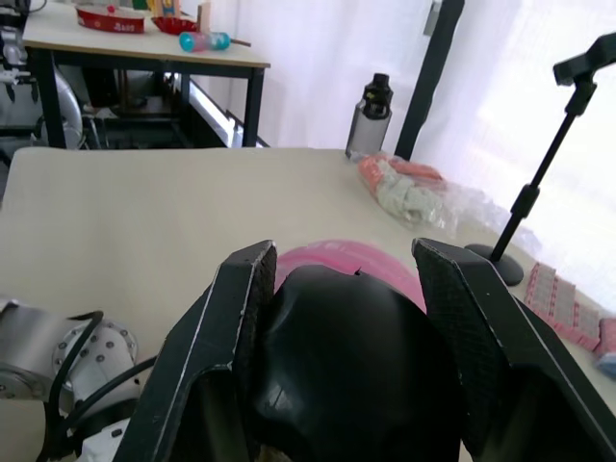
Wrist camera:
<question>2000 mm — is point [421, 106] closer than that to the camera? True or false?</question>
<answer>True</answer>
<question>quick q: point [341, 50] farther from cam than point [77, 361]? True or false?</question>
<answer>True</answer>
<question>What's the z-distance of point [576, 269] from the camera (mm)? Leave out the unit.</question>
<answer>724</answer>
